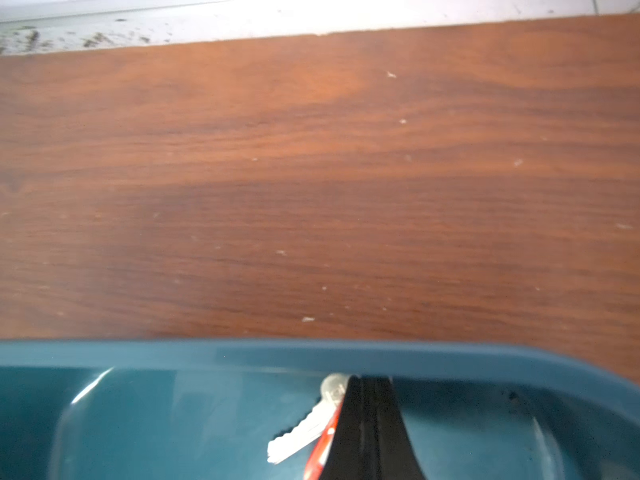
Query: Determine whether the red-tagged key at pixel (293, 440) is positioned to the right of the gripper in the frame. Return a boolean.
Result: False
